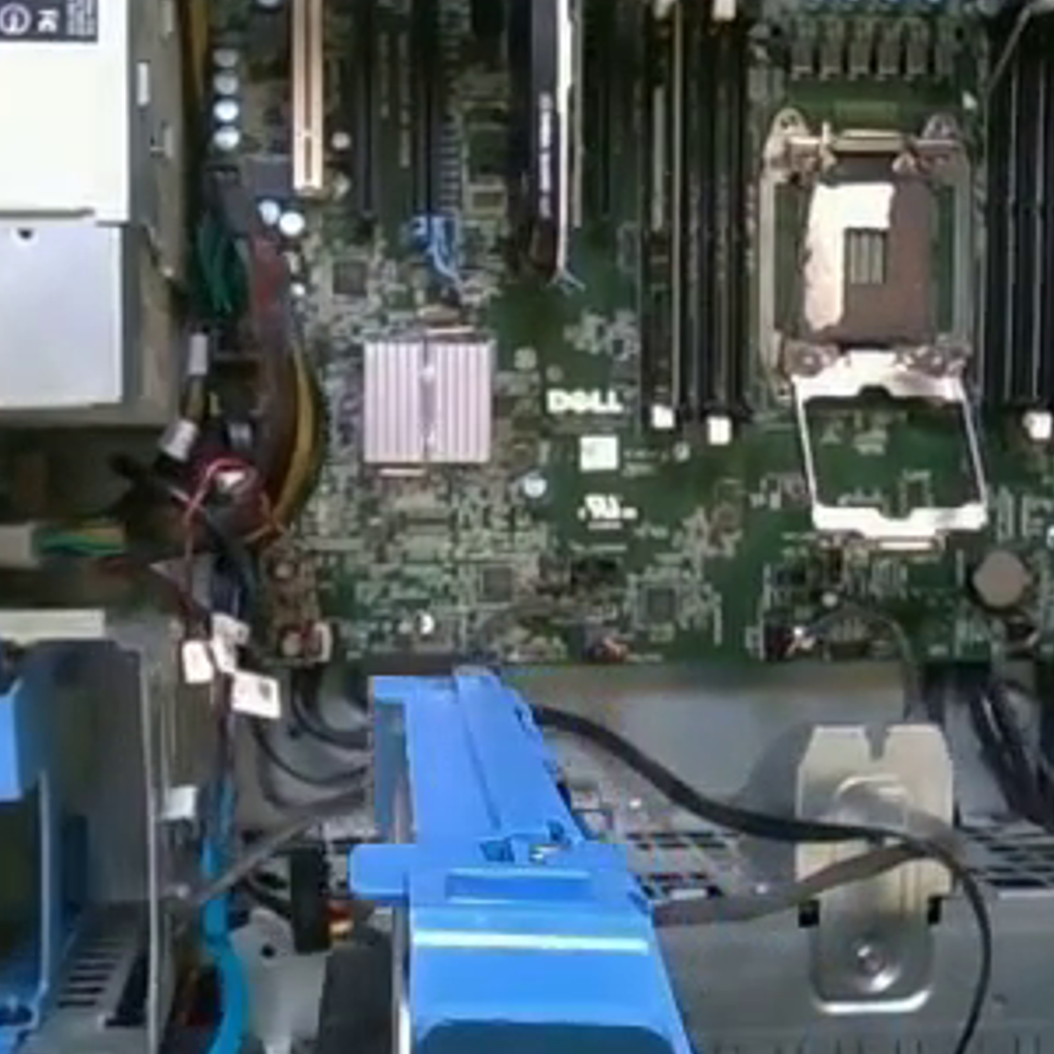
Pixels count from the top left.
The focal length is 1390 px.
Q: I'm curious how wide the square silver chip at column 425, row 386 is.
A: 0.045 m.
